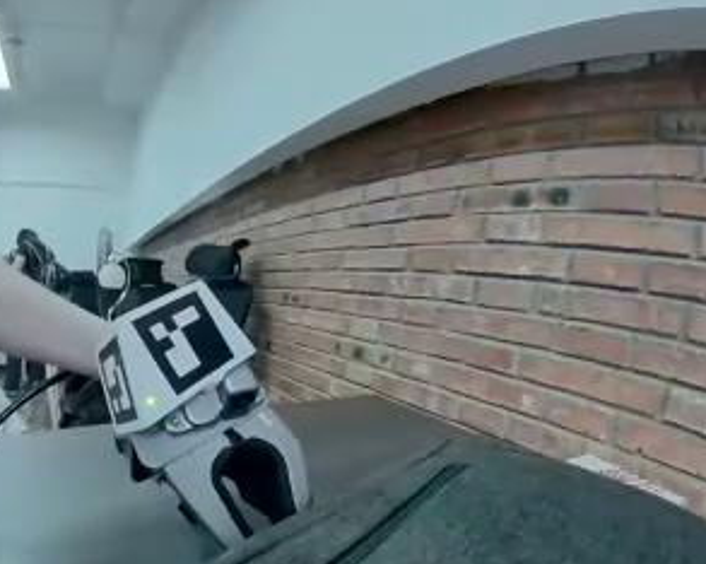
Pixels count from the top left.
Q: Depth ordering question: the spot at [42, 133] in front of the spot at [610, 263] relative to the camera? (yes/no)
A: No.
Q: Depth ordering question: the spot at [304, 372] in front of the spot at [179, 268] relative to the camera? (yes/no)
A: Yes.
Q: Depth ordering question: the spot at [278, 502] in front of the spot at [307, 324] relative to the camera? (yes/no)
A: Yes.
Q: Work out how far the spot at [237, 473] is from the camera's viewpoint.
A: 24.3 cm.
Q: Calculate the distance from the spot at [307, 324] to the spot at [42, 133].
A: 439.1 cm.
Q: Give an estimate of the distance between the spot at [179, 268] and the spot at [237, 473].
A: 243.7 cm.
